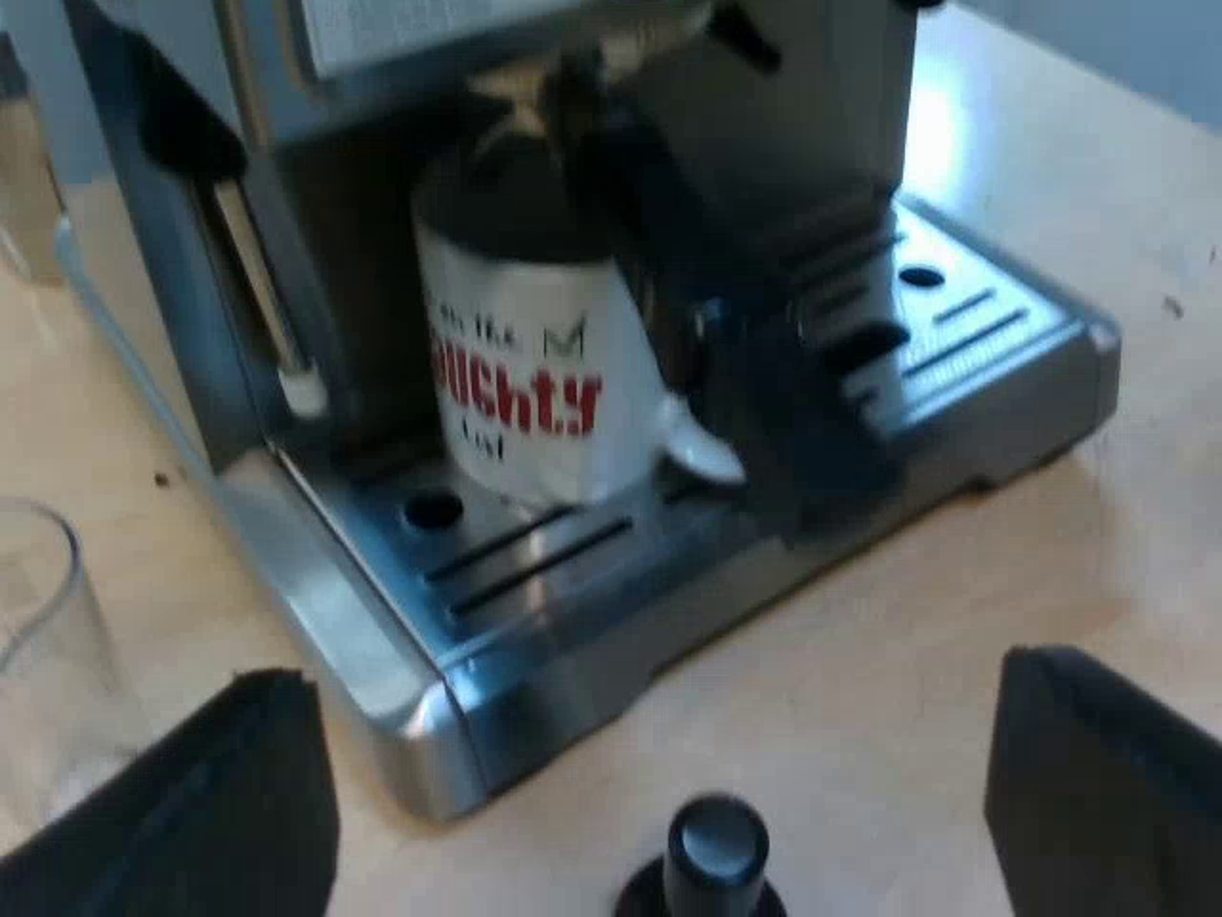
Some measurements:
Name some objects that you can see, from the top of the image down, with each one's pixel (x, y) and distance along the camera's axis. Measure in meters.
- silver espresso machine: [235, 178]; 0.306 m
- black portafilter: [720, 333]; 0.215 m
- white mug: [550, 388]; 0.330 m
- clear drinking glass: [69, 723]; 0.290 m
- black coffee tamper: [713, 862]; 0.273 m

